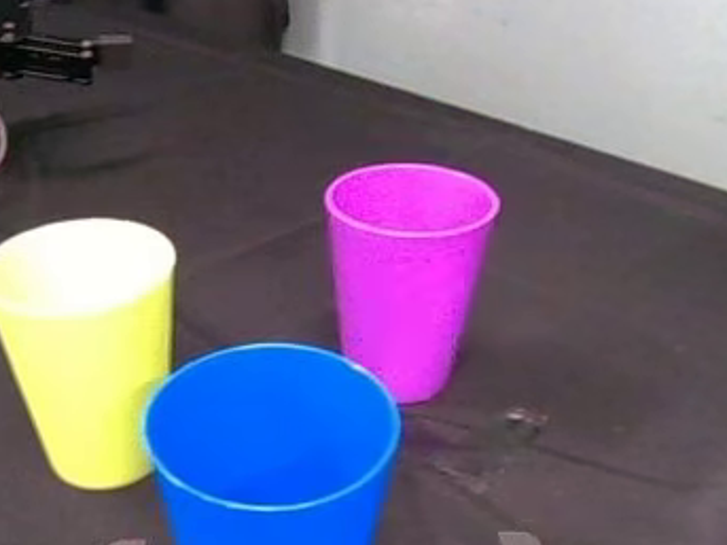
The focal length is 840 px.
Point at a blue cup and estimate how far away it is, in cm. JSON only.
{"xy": [272, 480], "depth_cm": 25.8}
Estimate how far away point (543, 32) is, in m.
0.85
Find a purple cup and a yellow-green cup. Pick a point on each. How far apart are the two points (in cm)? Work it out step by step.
Purple cup: at (412, 276), depth ≈ 30.0 cm
Yellow-green cup: at (83, 344), depth ≈ 25.5 cm
Offset in the image plane ≈ 11.1 cm
Depth offset = 30.0 − 25.5 = 4.5 cm
Straight-line distance = √(offset in the image plane² + depth offset²) = √(11.1² + 4.5²) = 12.0 cm
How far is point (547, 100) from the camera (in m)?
0.88
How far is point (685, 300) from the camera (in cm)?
40.5
